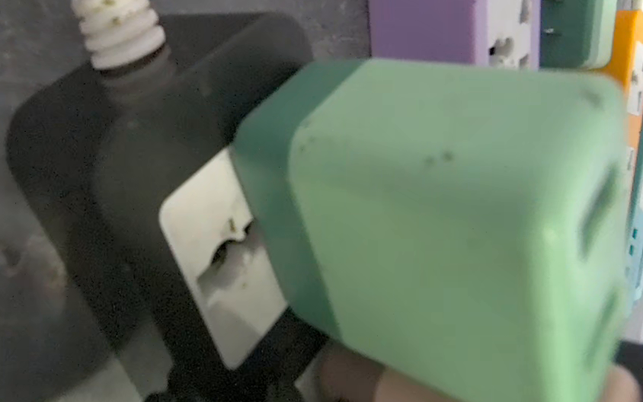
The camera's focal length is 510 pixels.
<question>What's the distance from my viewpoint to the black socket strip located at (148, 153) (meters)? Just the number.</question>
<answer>0.068</answer>
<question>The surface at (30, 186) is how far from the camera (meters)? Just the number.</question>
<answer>0.080</answer>
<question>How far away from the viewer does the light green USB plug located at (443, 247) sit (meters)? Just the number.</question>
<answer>0.064</answer>
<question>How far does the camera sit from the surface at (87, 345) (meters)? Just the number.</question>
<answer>0.102</answer>
